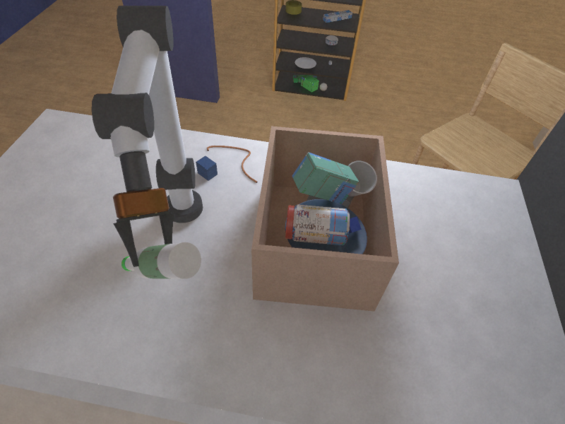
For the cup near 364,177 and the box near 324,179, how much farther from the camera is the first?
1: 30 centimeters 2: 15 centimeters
2
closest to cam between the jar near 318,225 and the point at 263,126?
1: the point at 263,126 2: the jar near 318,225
2
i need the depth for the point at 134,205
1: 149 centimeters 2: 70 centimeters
2
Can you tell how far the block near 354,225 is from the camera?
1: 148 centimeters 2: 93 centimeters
2
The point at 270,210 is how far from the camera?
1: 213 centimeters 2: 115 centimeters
2
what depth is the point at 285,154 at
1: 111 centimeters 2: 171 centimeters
1
